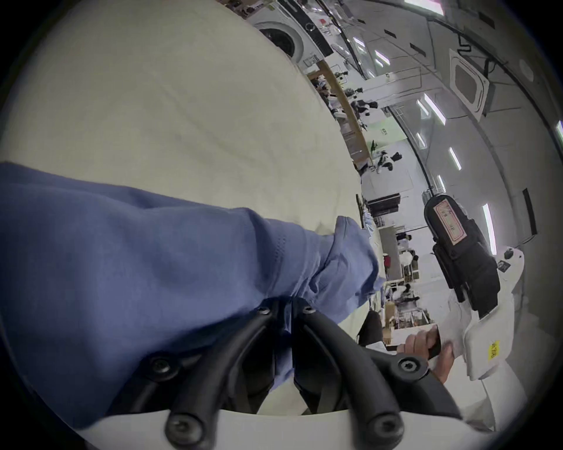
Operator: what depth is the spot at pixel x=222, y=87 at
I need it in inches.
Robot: I'd estimate 4.7 in.
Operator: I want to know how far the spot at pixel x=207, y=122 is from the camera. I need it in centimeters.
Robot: It's 10.0 cm away.
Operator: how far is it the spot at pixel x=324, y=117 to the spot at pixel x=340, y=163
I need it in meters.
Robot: Close to 0.213 m.
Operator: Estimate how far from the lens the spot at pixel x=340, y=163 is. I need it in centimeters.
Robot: It's about 50.1 cm away.
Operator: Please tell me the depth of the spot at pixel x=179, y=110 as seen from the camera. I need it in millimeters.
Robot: Roughly 81 mm.
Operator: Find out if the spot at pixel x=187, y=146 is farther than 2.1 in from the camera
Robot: yes
